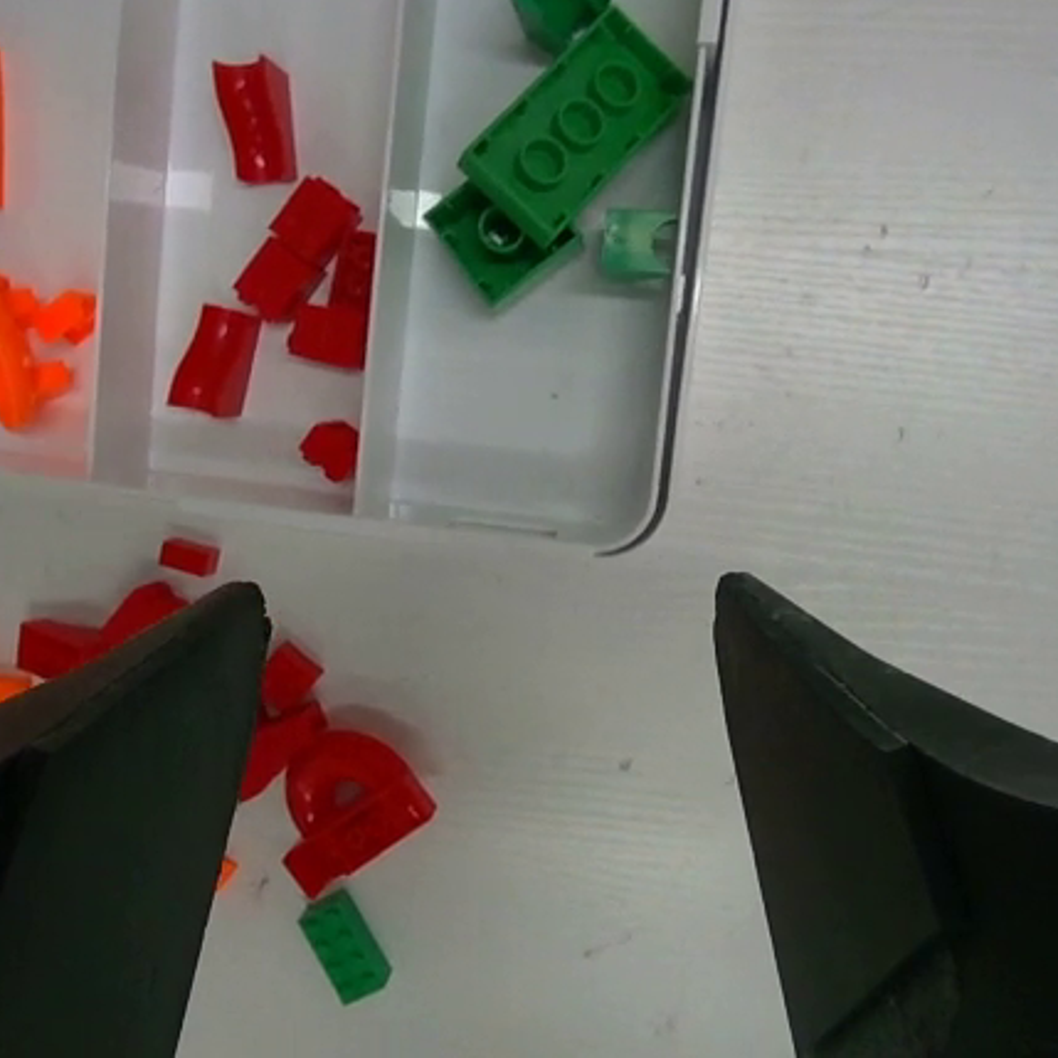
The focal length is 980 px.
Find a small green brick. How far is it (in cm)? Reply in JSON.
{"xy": [356, 965], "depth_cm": 30.9}
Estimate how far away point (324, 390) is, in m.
0.300
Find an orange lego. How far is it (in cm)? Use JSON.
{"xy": [16, 381], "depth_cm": 29.7}
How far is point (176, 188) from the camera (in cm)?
30.0
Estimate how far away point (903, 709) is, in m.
0.091
